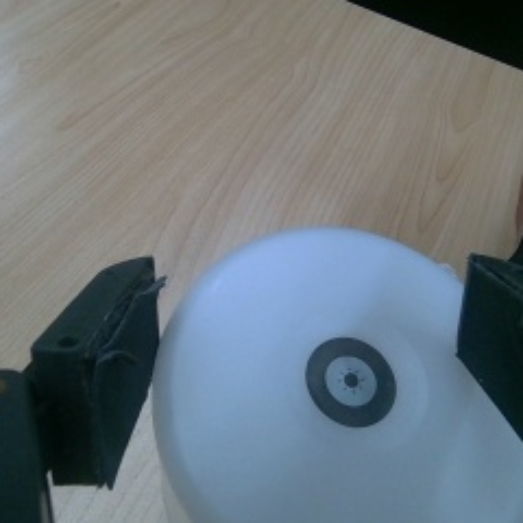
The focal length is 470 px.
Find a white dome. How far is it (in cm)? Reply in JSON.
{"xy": [321, 382], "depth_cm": 9.8}
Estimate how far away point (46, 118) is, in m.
0.292
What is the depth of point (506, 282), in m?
0.081
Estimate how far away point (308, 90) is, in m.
0.348
